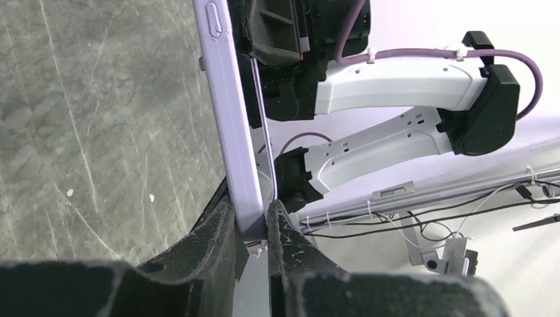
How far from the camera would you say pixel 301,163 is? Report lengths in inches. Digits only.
20.5
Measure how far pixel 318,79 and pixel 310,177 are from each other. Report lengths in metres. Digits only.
0.186
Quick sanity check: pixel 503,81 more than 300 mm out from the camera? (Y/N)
Y.
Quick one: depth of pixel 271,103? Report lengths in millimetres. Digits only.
350
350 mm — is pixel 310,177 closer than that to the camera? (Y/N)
N.
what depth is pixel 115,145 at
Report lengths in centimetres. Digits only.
36.0
